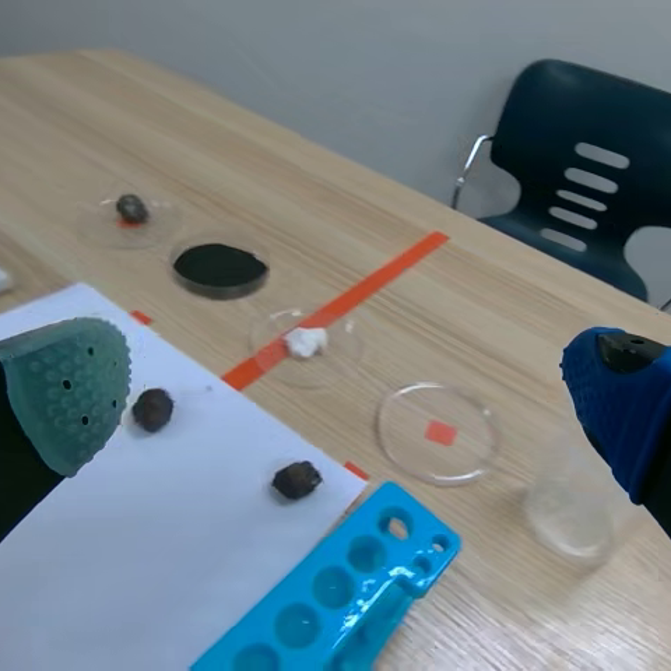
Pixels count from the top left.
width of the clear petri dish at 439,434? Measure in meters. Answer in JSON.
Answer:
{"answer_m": 0.094}
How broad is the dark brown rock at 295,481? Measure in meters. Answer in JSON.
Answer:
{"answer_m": 0.027}
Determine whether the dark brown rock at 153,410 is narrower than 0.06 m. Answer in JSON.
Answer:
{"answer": true}
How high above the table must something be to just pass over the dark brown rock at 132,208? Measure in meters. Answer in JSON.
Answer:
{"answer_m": 0.019}
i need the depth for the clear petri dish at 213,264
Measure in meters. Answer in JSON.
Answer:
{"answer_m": 0.503}
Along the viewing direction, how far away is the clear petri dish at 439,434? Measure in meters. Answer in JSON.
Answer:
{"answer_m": 0.412}
